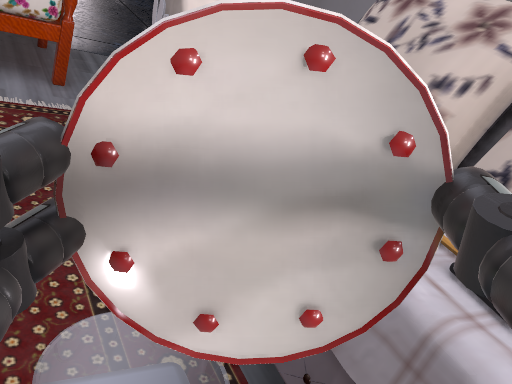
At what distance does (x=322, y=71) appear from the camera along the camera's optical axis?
0.114 m

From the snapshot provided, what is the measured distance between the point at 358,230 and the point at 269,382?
3.433 feet

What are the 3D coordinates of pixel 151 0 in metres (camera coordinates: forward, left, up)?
(5.580, 1.228, 2.251)

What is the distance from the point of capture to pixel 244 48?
0.369ft

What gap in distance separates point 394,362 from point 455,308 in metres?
0.121

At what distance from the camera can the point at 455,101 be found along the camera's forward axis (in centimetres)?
122.5

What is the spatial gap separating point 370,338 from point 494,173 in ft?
1.897

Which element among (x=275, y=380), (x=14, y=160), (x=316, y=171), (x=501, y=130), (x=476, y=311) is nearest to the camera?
(x=14, y=160)

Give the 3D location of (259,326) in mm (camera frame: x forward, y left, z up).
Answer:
(145, -1, -41)

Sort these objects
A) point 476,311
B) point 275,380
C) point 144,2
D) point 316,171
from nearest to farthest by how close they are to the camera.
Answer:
1. point 316,171
2. point 476,311
3. point 275,380
4. point 144,2

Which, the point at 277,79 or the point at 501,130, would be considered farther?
the point at 501,130

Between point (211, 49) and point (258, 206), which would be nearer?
point (211, 49)

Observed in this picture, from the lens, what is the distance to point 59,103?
208.6cm

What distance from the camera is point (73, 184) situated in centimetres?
12.1

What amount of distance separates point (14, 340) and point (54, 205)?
0.990 m

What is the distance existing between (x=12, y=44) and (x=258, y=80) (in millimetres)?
2885

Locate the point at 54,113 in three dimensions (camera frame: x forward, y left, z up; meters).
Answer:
(1.967, 0.835, 0.325)

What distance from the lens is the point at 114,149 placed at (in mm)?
120

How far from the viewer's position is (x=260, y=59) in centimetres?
11.5

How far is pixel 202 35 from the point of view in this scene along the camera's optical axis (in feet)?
0.357

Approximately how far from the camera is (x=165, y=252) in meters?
0.138

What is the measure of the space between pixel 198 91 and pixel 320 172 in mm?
40

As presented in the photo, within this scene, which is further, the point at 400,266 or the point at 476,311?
the point at 476,311
